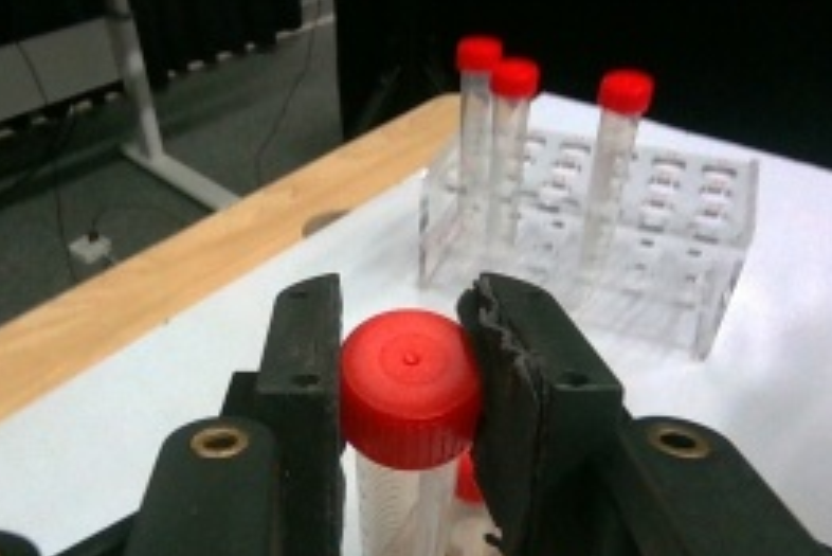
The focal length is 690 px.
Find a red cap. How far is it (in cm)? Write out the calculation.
Location: (411, 373)
Edges: (409, 309), (409, 468)
Size in pixels = 468 - 309 = 159 px
Actual size: about 2.2 cm
Depth = focal length * actual size / size in pixels = 690 * 2.2 / 159 = 9.5 cm
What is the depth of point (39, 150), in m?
1.97
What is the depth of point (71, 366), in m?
0.39
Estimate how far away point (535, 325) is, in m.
0.09
